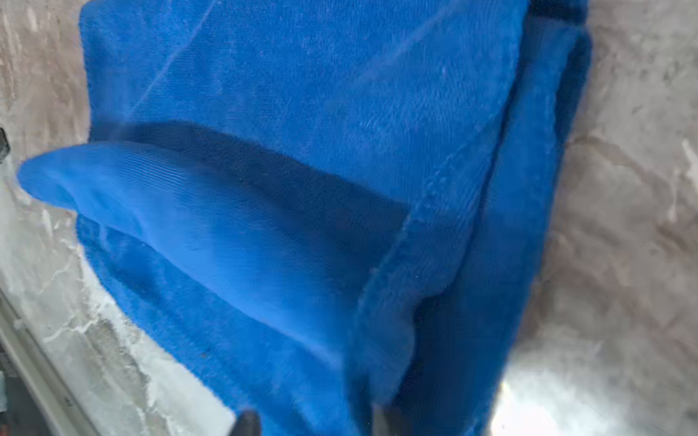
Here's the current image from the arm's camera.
(1) The spot at pixel (354, 207) from the spot at pixel (286, 156), distance, in centimetres? No need to be exact.
Solution: around 4 cm
(2) What's the camera depth reading for the spot at pixel (286, 156), in centimetres? No need to be exact.
Solution: around 19 cm
(3) which is nearer, the spot at pixel (24, 293) or the spot at pixel (354, 207)
Solution: the spot at pixel (354, 207)
